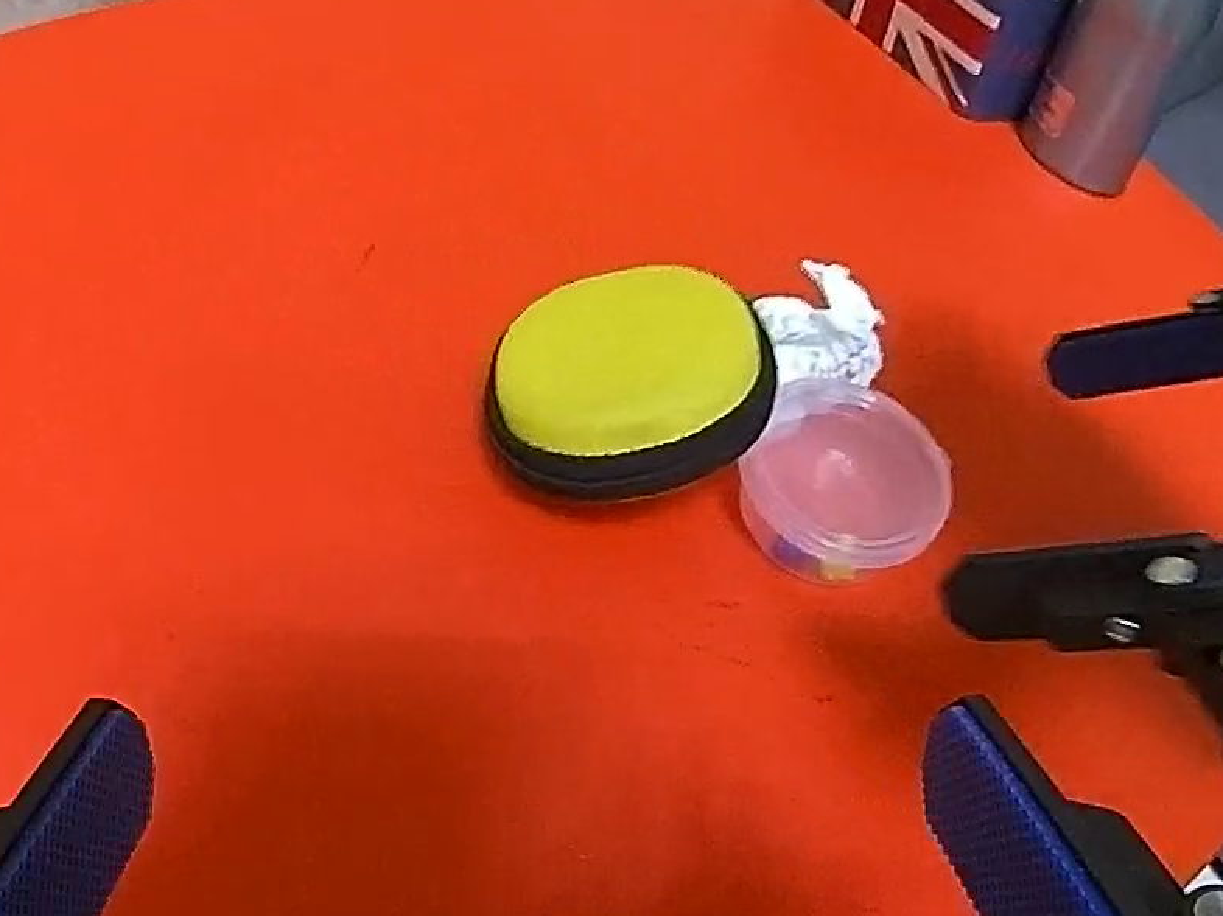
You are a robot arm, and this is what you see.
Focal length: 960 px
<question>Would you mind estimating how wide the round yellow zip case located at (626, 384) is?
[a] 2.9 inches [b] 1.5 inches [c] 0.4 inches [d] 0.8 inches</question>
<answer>[a] 2.9 inches</answer>
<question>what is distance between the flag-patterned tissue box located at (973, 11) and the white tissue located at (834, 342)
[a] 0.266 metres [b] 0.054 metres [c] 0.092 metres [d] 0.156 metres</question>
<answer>[a] 0.266 metres</answer>
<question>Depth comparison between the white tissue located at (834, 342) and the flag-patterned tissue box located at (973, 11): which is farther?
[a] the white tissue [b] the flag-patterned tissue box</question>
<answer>[b] the flag-patterned tissue box</answer>
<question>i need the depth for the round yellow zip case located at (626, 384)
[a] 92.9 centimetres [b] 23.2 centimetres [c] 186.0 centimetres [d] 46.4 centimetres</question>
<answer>[b] 23.2 centimetres</answer>
